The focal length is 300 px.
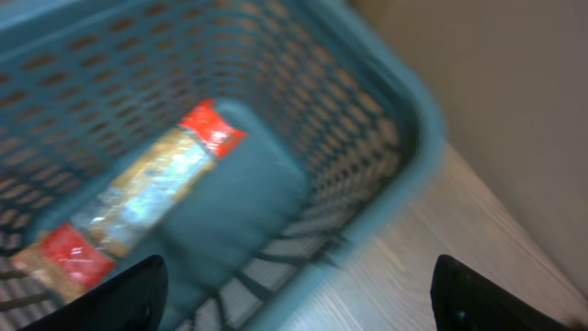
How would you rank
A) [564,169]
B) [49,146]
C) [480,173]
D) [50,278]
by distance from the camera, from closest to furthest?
[49,146] < [50,278] < [564,169] < [480,173]

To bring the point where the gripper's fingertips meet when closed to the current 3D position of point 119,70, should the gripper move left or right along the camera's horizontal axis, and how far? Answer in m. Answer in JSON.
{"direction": "left", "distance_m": 0.178}

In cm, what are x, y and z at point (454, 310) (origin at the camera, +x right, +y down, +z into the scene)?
(4.4, 3.9, 8.1)

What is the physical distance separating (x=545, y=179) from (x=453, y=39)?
0.298 metres

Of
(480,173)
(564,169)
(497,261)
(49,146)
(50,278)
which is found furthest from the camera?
(480,173)

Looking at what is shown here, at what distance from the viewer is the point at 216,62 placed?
0.390 meters

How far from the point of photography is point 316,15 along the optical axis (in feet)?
0.918

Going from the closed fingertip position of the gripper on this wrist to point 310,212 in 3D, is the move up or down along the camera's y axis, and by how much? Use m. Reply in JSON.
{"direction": "down", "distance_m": 0.029}

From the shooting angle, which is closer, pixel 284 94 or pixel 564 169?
pixel 284 94

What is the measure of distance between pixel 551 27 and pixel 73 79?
0.595m

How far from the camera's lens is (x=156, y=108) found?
387 mm

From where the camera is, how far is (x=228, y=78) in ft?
1.412

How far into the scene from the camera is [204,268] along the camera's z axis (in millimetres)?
404

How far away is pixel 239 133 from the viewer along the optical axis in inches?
17.72

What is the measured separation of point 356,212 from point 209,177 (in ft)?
0.909

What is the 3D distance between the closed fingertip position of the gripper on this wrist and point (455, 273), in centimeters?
4.7

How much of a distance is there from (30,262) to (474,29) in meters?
0.721

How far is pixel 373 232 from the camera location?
211 millimetres

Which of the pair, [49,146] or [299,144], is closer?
[49,146]

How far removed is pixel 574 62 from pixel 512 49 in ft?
0.272

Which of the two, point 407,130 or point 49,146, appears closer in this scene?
point 407,130

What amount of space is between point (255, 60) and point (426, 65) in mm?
398

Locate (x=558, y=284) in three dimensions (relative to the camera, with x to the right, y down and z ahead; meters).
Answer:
(0.500, 0.225, 0.564)

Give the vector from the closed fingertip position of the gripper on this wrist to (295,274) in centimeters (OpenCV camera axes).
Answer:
(0.1, 4.2, 11.4)

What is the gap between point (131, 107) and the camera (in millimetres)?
355

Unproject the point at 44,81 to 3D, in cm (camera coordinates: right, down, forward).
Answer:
(-21.9, -7.4, 25.8)

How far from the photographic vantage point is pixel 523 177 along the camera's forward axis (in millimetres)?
554
